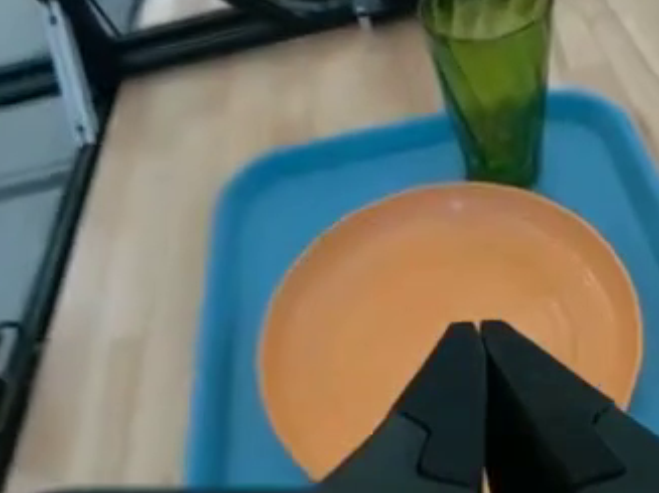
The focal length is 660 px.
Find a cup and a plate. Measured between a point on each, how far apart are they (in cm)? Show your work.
Cup: at (488, 9), depth: about 46.9 cm
Plate: at (466, 250), depth: about 49.7 cm
Difference across the image: about 17.4 cm
Depth difference = 49.7 - 46.9 = 2.8 cm
Total distance = sqrt(difference across the image^2 + depth difference^2) = sqrt(17.4^2 + 2.8^2) = 17.6 cm
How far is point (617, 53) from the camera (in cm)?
63.1
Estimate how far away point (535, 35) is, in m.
0.43
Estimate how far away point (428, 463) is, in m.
0.06
